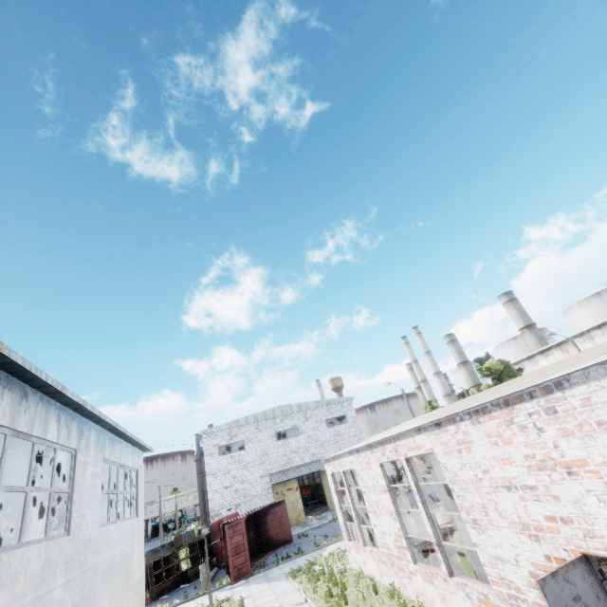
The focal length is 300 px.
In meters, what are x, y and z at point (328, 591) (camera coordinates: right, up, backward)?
(1.05, -12.00, -12.65)

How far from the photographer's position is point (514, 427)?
249 inches

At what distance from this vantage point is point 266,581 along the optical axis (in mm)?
17156

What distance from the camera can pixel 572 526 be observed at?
5.47 metres

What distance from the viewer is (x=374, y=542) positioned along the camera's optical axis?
52.7 ft

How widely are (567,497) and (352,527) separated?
13.8m

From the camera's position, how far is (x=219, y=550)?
957 inches

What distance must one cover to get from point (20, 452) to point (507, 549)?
13604 millimetres

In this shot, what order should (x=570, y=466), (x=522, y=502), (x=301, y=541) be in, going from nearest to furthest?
1. (x=570, y=466)
2. (x=522, y=502)
3. (x=301, y=541)

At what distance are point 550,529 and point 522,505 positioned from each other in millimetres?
553

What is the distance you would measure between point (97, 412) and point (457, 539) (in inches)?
471

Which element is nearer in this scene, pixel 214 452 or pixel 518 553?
pixel 518 553

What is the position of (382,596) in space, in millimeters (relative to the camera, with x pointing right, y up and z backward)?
(2993, -11057, -11469)

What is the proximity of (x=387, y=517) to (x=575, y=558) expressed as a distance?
7.46m

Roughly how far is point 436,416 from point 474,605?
15.1 feet

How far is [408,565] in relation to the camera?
1059 cm

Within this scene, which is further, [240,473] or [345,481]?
[240,473]

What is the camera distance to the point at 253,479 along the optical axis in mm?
32500

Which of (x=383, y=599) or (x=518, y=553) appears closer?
(x=518, y=553)

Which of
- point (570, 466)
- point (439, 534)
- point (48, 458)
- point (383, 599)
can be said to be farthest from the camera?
point (48, 458)

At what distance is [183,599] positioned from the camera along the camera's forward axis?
17.8 meters

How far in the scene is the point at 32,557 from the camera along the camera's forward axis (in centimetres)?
632

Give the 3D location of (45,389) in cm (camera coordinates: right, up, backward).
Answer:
(-610, -203, -719)
